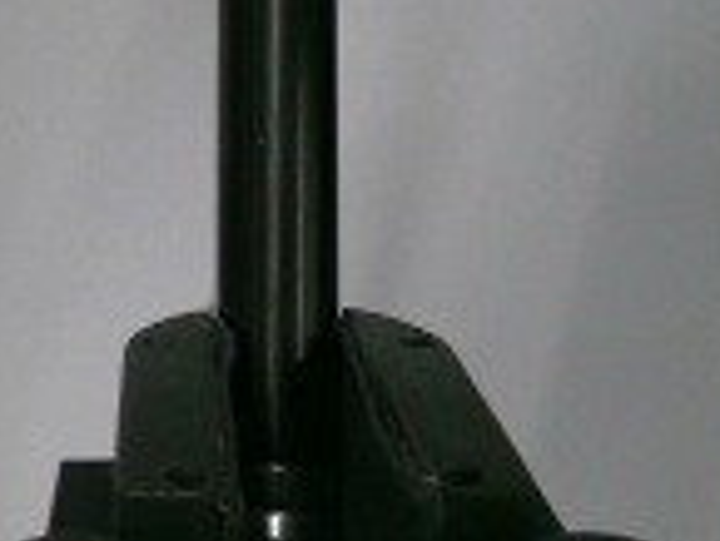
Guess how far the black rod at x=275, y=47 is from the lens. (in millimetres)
Its depth is about 89 millimetres.
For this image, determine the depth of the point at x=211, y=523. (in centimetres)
7.1 centimetres, roughly.
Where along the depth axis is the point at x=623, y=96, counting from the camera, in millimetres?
244 millimetres from the camera.
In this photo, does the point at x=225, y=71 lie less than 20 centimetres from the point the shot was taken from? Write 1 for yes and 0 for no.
1
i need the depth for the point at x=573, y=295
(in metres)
About 0.227 metres from the camera.
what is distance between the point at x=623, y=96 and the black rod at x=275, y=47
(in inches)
About 6.6 inches apart.
